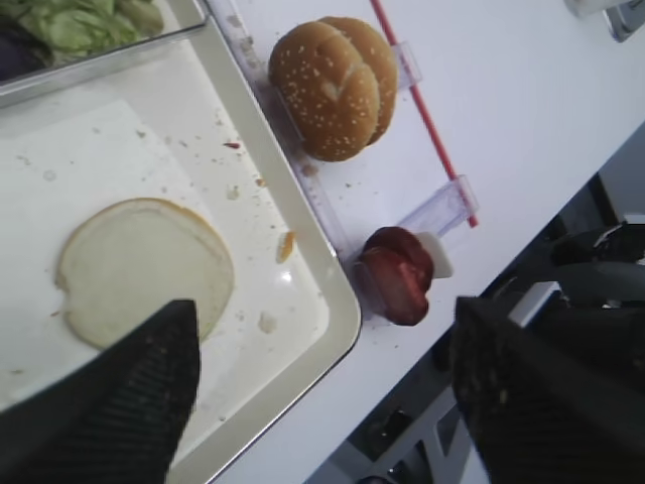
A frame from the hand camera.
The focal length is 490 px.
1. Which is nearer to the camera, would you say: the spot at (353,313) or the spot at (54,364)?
The spot at (54,364).
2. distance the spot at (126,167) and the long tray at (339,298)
Approx. 163mm.
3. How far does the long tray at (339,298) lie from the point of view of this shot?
Approx. 348mm.
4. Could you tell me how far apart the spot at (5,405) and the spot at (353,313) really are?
Approx. 204mm.
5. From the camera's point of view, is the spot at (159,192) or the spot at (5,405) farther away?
The spot at (159,192).
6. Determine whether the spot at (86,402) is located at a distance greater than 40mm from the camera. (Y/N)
Y.
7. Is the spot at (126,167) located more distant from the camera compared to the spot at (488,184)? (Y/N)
N.
